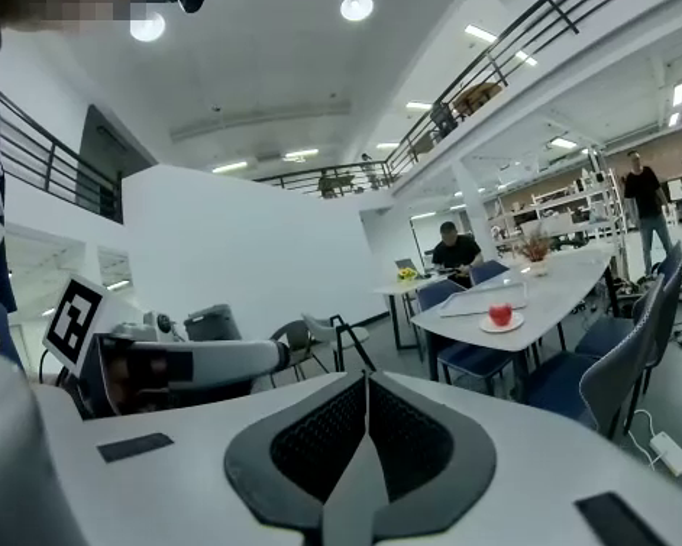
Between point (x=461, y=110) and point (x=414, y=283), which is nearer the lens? Point (x=414, y=283)
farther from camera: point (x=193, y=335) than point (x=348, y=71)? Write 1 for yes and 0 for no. 0
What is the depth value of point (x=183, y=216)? 2.91m
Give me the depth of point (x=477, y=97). 2.69m
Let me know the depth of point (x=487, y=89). 2.46m
